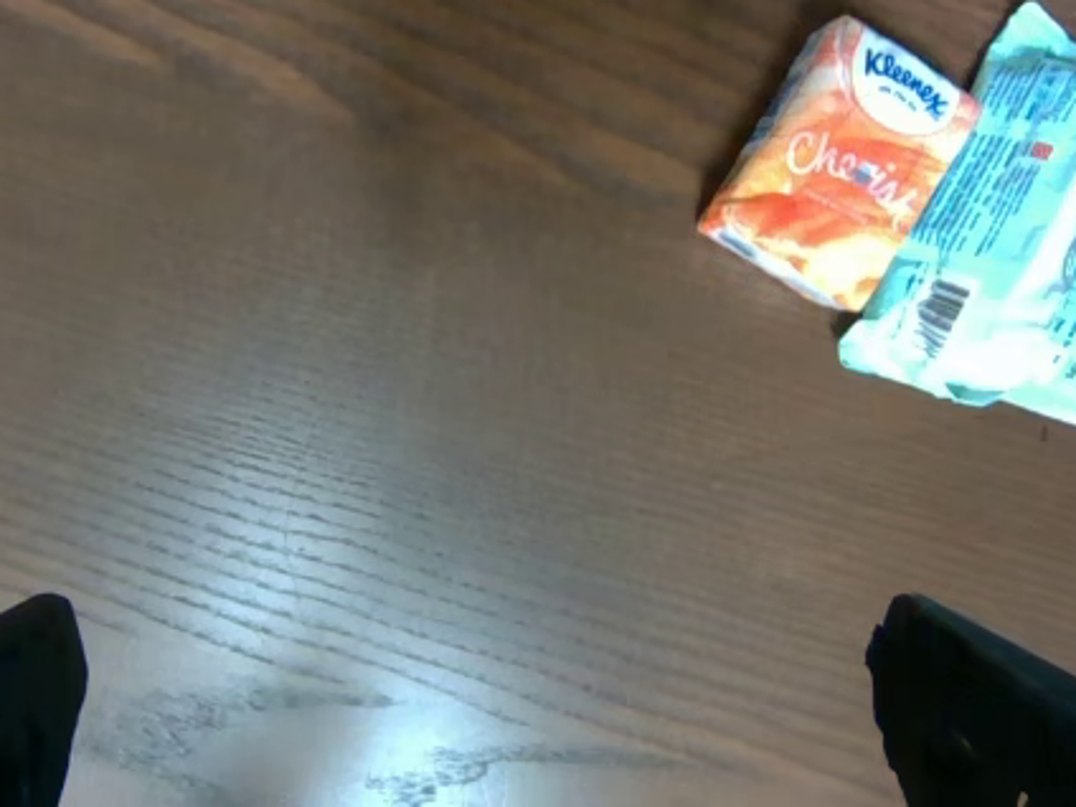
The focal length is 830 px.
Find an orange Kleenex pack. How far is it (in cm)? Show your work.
Location: (866, 125)
Edges: (775, 274), (910, 53)
Size in pixels = sqrt((910 - 775)^2 + (274 - 53)^2) = 259 px
True size: about 7.4 cm
Depth = focal length * true size / size in pixels = 830 * 7.4 / 259 = 23.7 cm
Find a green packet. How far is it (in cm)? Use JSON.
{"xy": [985, 328], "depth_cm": 24.8}
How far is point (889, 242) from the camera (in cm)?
24.4
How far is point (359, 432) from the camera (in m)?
0.269
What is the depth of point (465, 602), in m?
0.277
